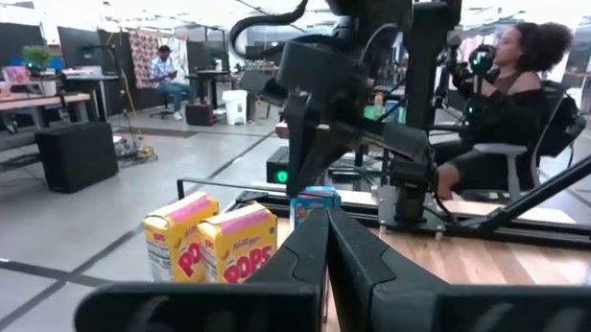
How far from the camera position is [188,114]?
544.0cm

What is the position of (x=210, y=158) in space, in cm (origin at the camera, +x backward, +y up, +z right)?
(-395.2, 9.1, -107.7)

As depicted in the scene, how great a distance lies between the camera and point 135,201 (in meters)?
2.753

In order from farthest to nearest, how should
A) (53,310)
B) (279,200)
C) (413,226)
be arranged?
1. (53,310)
2. (279,200)
3. (413,226)

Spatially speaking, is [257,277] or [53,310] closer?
[257,277]

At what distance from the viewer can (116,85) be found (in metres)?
4.445

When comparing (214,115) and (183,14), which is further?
(214,115)

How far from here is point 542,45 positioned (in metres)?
1.395

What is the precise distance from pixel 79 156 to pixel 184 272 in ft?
10.755

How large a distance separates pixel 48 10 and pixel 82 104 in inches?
61.94

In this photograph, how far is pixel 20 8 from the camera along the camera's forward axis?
380.5 centimetres

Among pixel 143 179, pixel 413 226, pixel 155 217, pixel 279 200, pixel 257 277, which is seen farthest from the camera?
pixel 143 179

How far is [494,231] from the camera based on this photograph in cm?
59.5

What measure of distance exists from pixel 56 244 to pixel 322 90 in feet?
8.501

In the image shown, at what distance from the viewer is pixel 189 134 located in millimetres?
5110

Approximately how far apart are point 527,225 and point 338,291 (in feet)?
2.282

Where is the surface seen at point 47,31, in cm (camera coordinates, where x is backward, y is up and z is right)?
(-374.9, 162.2, -298.6)

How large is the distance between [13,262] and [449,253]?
2.486 m

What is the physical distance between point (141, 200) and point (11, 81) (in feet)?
5.387

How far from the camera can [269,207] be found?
700 millimetres

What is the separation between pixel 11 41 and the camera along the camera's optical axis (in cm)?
348.1

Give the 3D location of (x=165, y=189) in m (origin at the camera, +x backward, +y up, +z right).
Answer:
(-3.036, -0.229, -1.268)

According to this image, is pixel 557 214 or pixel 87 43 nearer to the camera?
pixel 557 214
